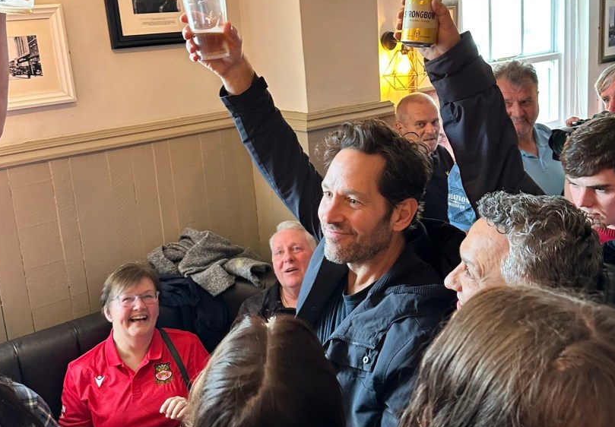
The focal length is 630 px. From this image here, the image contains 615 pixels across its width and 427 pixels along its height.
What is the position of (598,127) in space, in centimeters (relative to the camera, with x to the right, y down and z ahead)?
(76, -23, 162)

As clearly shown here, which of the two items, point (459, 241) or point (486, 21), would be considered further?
point (486, 21)

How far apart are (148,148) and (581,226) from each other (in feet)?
6.98

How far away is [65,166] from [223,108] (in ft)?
2.50

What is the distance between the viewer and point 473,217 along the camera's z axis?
6.48ft

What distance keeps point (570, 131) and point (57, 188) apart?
6.58 feet

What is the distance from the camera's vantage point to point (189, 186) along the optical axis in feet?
9.60

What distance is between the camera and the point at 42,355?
2368 millimetres

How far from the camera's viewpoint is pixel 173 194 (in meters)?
2.89

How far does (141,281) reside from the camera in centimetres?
235

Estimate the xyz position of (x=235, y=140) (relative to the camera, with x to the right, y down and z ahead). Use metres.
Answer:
(-0.35, -0.35, 3.02)

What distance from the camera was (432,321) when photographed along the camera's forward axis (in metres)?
1.21

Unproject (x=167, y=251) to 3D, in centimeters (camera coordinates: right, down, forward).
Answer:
(-62, 17, 282)

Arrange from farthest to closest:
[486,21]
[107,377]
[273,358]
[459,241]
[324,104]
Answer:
[486,21] > [324,104] > [107,377] > [459,241] > [273,358]

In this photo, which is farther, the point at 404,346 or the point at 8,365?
the point at 8,365

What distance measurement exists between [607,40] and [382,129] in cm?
452

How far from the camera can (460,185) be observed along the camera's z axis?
2088 mm

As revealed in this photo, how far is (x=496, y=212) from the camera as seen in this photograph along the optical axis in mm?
1118

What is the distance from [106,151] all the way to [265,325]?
205 cm

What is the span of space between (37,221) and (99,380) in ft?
2.35

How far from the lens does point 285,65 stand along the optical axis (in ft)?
9.30

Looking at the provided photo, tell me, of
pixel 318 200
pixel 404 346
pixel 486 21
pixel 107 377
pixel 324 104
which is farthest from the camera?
pixel 486 21

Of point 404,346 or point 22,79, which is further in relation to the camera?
point 22,79
